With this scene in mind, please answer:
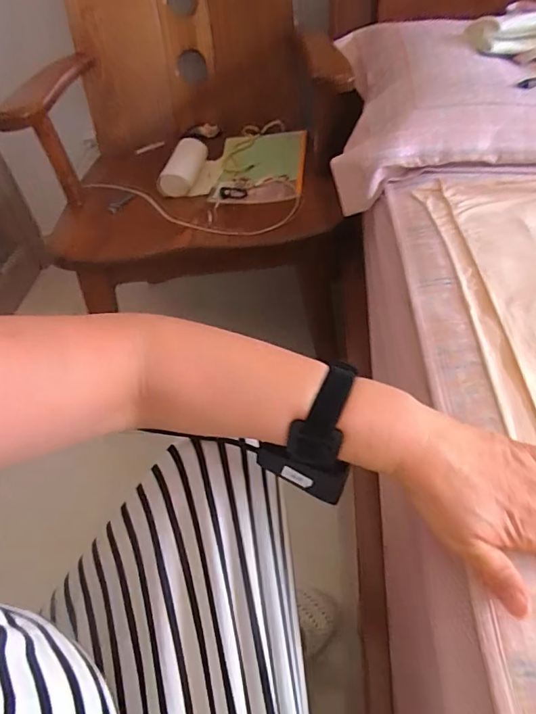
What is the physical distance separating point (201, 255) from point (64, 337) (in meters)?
0.57

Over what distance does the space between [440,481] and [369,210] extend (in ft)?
1.57

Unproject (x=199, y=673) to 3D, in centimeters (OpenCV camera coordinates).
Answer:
(-5.3, 24.5, 36.6)

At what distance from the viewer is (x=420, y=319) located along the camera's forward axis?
491 millimetres

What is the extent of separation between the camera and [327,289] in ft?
2.83

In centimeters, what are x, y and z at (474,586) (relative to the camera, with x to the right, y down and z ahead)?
(14.0, 15.6, 32.0)

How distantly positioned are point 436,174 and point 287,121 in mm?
510

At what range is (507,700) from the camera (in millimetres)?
276

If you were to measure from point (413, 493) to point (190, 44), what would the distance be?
1.14 metres

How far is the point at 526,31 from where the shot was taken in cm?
74.7

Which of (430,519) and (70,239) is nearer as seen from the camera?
(430,519)

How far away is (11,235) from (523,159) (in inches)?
56.91

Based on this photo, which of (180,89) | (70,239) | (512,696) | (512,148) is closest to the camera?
(512,696)

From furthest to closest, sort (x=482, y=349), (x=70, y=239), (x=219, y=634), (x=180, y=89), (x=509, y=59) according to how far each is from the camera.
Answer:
(x=180, y=89) > (x=70, y=239) > (x=509, y=59) > (x=482, y=349) > (x=219, y=634)

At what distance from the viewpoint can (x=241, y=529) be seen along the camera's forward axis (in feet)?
1.29

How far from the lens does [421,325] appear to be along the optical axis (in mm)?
486

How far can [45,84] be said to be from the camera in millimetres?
1013

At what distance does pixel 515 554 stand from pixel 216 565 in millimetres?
226

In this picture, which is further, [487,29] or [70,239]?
[70,239]

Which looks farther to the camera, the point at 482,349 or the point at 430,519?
the point at 482,349

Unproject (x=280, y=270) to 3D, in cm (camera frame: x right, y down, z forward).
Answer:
(2.3, -15.8, 85.9)

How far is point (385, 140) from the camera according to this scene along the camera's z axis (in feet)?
2.17

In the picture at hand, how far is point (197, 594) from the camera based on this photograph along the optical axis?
0.39 metres
